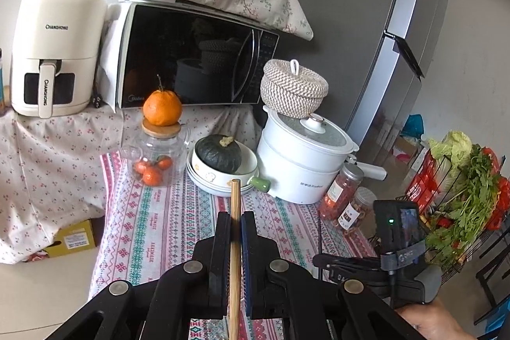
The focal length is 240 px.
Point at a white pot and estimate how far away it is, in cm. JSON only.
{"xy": [301, 155], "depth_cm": 51.4}
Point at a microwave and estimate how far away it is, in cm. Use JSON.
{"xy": [207, 55], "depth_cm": 58.5}
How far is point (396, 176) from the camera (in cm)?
201.8
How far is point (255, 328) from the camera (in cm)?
30.4
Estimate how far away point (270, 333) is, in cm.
29.8
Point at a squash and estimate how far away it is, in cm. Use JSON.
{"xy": [218, 150], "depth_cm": 51.9}
